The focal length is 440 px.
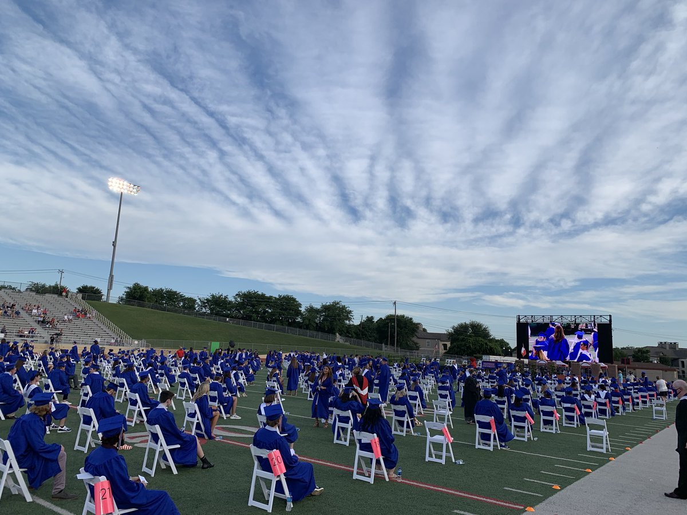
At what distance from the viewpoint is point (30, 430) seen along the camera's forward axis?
570 cm

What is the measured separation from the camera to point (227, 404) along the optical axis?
12.1m

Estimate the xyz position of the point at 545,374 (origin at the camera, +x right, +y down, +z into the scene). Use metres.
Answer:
(14.90, 8.65, 32.66)

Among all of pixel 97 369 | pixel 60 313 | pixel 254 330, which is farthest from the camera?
pixel 254 330

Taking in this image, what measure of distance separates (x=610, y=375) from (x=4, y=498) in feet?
140

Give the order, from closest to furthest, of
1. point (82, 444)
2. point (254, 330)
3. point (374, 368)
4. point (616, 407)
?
point (82, 444)
point (616, 407)
point (374, 368)
point (254, 330)

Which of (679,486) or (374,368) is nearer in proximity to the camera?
(679,486)

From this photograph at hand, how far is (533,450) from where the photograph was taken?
10000 millimetres

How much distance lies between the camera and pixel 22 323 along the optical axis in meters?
36.2

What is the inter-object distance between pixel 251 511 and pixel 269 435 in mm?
884

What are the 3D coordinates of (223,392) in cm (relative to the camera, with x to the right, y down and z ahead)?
(-327, 370, 1207)

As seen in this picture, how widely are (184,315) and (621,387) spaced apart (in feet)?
180

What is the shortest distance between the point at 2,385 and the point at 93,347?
1504 centimetres

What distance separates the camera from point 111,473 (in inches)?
169

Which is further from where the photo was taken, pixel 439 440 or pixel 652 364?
pixel 652 364

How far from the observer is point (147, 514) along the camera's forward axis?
171 inches

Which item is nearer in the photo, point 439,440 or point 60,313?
point 439,440

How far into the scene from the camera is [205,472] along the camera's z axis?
6.81 meters

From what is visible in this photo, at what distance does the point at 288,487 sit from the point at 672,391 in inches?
1119

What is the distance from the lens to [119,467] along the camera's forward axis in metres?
4.35

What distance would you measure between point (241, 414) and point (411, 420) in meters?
4.89

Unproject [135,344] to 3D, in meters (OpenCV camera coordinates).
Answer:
(-17.44, 7.32, 37.06)

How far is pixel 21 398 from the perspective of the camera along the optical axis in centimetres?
1079
